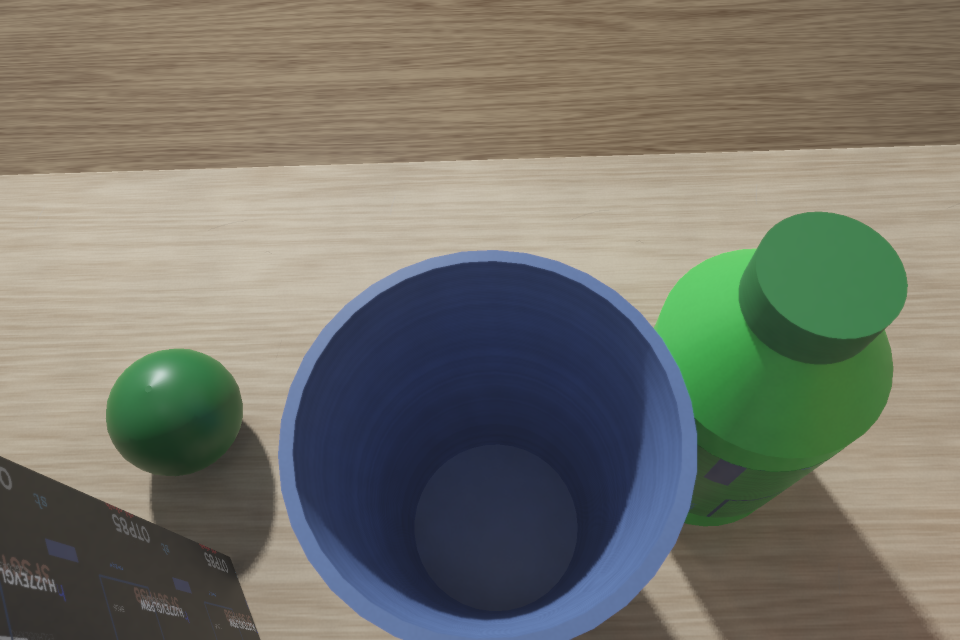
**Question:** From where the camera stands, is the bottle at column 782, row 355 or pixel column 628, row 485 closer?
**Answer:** bottle at column 782, row 355

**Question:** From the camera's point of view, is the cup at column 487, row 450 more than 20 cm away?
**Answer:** yes

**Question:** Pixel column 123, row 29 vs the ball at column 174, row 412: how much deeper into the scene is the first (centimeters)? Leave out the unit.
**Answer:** 117.5

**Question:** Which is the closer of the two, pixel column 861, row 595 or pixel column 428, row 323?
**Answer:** pixel column 428, row 323

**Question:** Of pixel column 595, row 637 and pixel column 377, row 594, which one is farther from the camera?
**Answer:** pixel column 595, row 637

